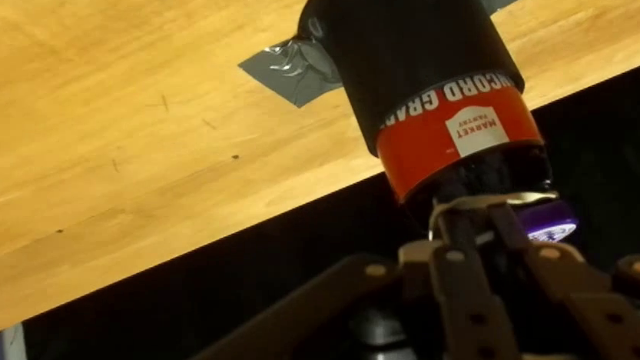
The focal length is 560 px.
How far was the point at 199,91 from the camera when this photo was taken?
0.307 m

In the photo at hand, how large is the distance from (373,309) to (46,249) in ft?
1.261

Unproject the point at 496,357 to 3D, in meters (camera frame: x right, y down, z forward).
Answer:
(0.027, 0.027, 0.086)

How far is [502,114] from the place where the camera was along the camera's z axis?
0.754 ft

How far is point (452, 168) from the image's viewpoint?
0.223 m

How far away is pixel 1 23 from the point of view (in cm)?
22.5

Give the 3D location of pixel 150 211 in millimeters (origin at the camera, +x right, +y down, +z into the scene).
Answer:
(-124, 23, 431)

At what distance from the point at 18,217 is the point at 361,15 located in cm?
26.3

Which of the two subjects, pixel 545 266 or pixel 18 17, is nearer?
pixel 545 266

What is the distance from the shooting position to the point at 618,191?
0.759m

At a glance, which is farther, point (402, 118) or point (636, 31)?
point (636, 31)

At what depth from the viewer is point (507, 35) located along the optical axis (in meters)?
0.354

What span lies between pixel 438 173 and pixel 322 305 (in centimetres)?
12.8

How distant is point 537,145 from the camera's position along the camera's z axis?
0.771ft

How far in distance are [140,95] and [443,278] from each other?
8.75 inches

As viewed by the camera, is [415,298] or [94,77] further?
[94,77]

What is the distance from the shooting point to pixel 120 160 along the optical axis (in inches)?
13.68

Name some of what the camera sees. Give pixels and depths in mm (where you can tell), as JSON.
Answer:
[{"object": "black holder", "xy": [412, 25], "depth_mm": 241}, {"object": "thin pale rubber band", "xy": [482, 202]}]
